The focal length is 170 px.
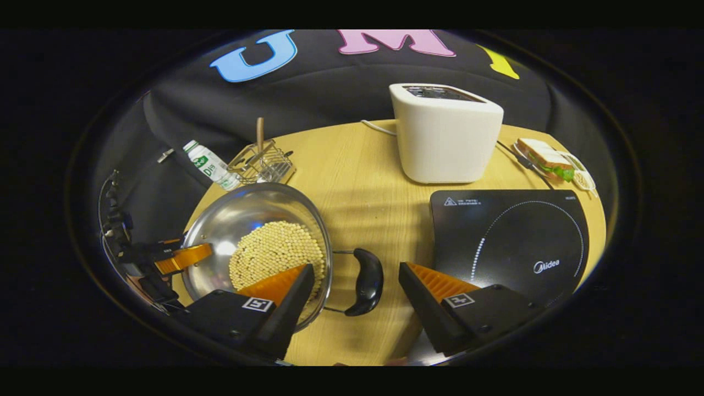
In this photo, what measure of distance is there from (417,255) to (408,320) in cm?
9.3

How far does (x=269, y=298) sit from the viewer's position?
7.9cm

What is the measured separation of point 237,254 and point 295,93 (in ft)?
2.045

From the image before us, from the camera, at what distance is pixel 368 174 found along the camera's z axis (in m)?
0.283

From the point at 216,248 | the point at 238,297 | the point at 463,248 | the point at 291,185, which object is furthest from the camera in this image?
the point at 291,185

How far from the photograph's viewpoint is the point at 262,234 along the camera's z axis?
0.670 ft

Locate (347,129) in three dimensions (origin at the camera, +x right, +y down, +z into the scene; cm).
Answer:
(-1.2, -25.3, 40.2)

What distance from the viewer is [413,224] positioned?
20.9cm

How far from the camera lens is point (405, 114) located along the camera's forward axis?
0.146 meters

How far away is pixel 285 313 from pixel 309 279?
2.35 inches

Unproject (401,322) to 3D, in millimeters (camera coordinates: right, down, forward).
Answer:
(55, 143, 138)

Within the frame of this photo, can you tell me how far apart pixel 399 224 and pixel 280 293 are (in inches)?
6.78

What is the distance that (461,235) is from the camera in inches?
5.42

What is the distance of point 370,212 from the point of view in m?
0.237

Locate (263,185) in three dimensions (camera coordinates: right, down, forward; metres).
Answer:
(-0.110, -0.037, 0.183)

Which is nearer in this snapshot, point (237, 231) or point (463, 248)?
point (463, 248)

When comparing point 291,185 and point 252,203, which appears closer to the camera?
point 252,203

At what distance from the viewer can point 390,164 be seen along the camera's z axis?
28.6 centimetres

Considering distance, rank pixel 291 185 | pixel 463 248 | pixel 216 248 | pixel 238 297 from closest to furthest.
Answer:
1. pixel 238 297
2. pixel 463 248
3. pixel 216 248
4. pixel 291 185

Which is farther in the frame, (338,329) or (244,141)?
(244,141)

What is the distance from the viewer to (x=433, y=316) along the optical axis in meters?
0.062

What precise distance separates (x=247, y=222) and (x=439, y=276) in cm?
24.7

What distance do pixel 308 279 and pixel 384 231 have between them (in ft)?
0.408
